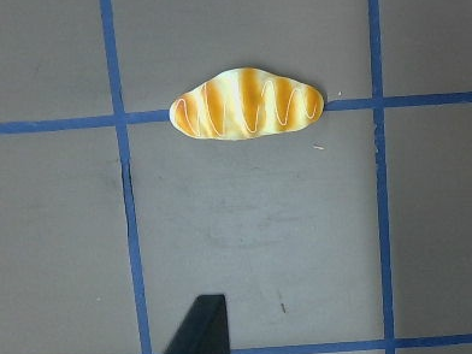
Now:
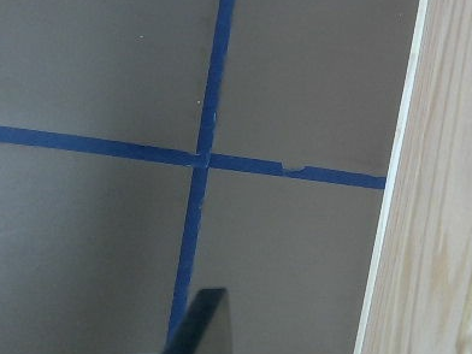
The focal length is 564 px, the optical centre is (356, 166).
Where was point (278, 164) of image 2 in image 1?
out of view
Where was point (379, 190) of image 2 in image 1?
out of view
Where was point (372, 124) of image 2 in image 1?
out of view
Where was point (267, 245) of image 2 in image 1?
out of view
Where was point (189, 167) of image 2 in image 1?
out of view
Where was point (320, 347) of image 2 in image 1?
out of view
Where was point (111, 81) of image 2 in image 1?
out of view
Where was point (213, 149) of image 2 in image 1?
out of view
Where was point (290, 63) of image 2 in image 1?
out of view
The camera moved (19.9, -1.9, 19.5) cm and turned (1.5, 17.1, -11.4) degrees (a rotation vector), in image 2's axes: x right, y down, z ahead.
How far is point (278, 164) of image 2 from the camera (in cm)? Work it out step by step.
In image 1: out of view, so can't triangulate
Depth by eye ≈ 37.9 cm
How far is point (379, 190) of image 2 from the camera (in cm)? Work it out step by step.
In image 1: out of view, so can't triangulate
Depth by eye ≈ 40.2 cm
